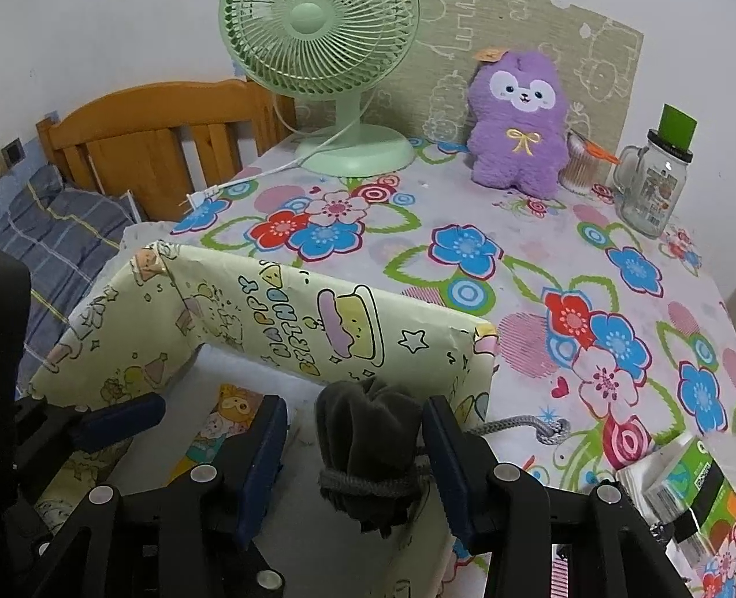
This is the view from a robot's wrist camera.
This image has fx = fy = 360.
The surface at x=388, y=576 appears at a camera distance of 12.8 centimeters.
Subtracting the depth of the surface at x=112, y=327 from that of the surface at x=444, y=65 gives 29.7 centimeters.
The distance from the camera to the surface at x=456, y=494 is 7.2 centimeters.
